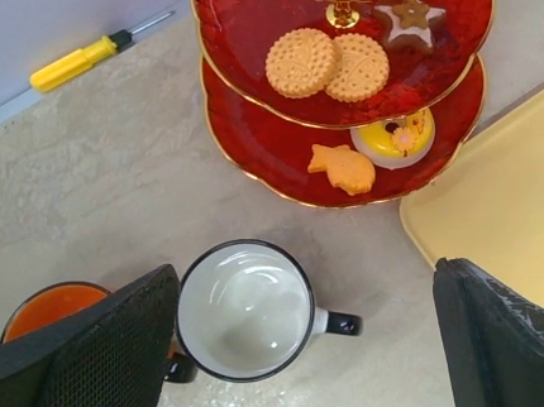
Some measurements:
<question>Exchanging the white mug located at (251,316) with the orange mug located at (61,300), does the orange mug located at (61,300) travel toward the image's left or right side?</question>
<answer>Right.</answer>
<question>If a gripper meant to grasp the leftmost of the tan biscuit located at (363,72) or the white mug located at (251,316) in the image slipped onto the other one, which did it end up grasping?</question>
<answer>The tan biscuit.</answer>
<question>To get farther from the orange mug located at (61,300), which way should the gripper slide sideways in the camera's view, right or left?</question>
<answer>Right.</answer>
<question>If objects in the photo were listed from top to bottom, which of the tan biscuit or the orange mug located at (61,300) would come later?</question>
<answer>The orange mug.</answer>
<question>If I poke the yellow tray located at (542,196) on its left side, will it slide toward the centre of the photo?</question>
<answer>No.</answer>
